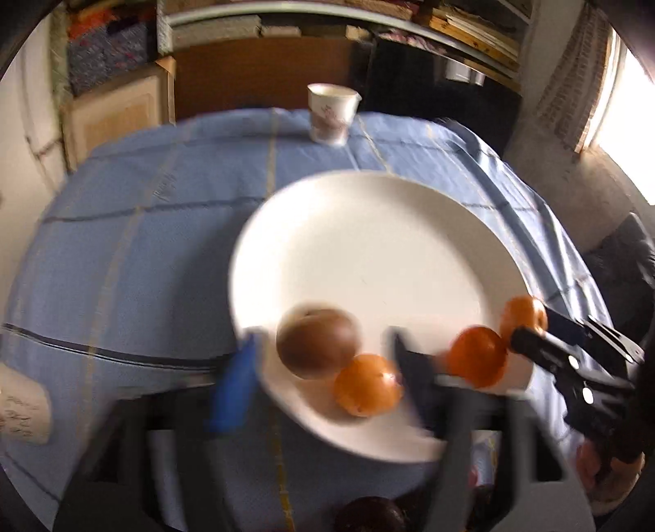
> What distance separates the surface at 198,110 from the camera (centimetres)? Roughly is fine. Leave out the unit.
85
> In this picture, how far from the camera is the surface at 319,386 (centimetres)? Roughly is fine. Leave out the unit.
14
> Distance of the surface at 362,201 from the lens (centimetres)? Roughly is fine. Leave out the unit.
25
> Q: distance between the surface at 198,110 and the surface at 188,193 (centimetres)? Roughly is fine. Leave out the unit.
95
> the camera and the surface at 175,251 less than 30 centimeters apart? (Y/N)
Y.
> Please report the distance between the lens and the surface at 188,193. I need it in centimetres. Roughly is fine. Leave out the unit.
25
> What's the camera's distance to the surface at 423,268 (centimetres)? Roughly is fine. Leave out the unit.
22
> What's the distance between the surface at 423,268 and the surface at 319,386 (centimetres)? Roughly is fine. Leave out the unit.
14
